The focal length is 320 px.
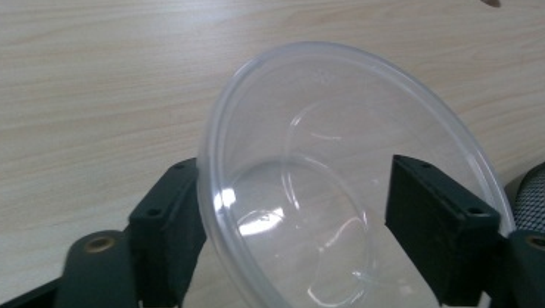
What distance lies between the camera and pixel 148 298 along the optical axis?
70 mm

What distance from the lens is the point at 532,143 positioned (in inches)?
11.07

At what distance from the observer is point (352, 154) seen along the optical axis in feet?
0.634

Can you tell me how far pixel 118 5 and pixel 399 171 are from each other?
21.9 centimetres

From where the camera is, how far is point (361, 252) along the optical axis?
0.174 meters

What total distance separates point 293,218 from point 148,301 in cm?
10.9

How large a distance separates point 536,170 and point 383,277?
136 millimetres

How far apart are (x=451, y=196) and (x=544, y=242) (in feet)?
0.062

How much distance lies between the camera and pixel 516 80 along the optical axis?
13.12 inches

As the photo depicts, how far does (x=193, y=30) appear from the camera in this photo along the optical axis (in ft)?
0.750

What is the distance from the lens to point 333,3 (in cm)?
30.4

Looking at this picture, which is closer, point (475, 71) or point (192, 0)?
point (192, 0)

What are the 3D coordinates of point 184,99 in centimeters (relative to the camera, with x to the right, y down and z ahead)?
(-5.3, -3.3, 19.4)

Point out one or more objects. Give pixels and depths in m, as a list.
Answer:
- light wooden tabletop [67,93]: 0.172 m

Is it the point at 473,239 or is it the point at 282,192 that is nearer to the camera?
the point at 473,239

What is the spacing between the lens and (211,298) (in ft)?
0.454

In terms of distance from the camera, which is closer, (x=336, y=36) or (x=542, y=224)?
(x=542, y=224)

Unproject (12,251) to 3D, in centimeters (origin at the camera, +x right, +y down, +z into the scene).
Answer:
(-10.6, 4.0, 12.7)
